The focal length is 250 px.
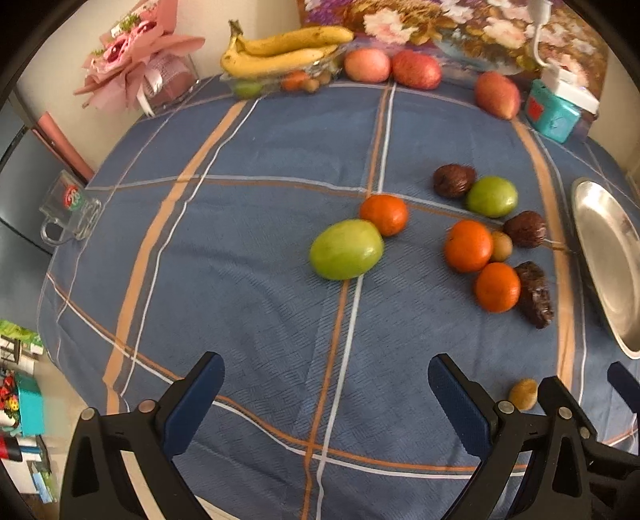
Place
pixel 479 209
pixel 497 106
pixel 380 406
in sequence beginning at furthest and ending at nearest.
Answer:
pixel 497 106, pixel 479 209, pixel 380 406

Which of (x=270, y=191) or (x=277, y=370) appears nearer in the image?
(x=277, y=370)

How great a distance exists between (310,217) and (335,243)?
5.8cm

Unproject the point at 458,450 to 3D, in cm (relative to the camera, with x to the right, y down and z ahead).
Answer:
(9.4, 11.7, 12.1)

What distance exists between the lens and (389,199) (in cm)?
16.7

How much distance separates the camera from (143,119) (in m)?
0.383

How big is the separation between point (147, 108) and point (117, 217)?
10.75 inches

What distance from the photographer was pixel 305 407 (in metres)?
0.147

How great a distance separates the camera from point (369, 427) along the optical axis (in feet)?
0.452

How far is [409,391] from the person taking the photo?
0.470 feet

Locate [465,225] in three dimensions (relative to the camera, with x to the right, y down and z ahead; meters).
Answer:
(0.100, -0.040, 0.150)

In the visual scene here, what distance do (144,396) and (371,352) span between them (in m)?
0.203

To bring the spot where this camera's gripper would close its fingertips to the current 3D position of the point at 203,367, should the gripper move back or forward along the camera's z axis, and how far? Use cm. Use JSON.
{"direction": "back", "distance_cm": 4.7}

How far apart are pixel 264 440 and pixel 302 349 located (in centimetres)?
7.2

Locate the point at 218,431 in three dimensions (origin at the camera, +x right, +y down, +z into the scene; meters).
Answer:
(-0.078, 0.111, 0.145)

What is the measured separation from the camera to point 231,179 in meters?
0.229

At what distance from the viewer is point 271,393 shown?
153 millimetres

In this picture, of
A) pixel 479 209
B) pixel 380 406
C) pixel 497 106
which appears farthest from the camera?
pixel 497 106

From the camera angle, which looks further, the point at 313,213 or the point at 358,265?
the point at 313,213

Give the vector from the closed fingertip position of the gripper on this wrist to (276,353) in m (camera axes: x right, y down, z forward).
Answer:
(-0.032, 0.015, 0.033)

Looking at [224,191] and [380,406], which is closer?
[380,406]

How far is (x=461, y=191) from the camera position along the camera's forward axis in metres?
0.172

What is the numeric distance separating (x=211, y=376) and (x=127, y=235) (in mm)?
265

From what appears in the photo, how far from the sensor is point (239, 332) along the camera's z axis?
0.564 feet

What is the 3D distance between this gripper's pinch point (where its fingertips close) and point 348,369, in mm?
37

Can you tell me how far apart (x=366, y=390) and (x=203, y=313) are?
13.6cm

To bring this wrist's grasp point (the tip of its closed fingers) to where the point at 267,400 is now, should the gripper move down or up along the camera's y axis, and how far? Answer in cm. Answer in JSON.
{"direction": "down", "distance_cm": 4.7}
